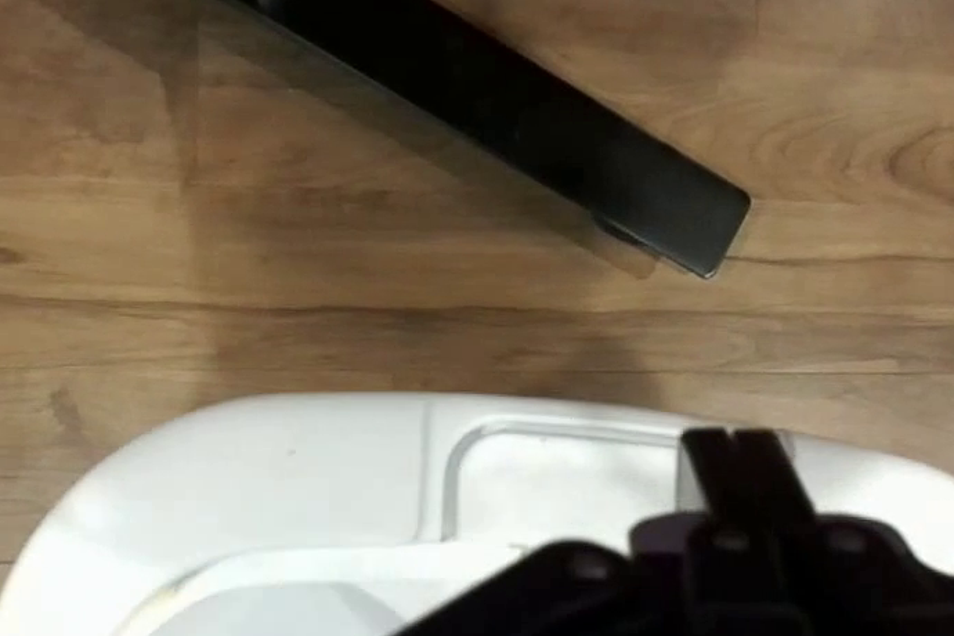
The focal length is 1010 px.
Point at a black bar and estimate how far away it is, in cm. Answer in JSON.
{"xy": [523, 112], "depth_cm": 78.3}
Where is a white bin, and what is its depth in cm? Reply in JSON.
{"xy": [260, 470], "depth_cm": 25.6}
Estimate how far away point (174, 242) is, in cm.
81.5
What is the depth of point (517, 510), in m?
0.265
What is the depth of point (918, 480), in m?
0.291
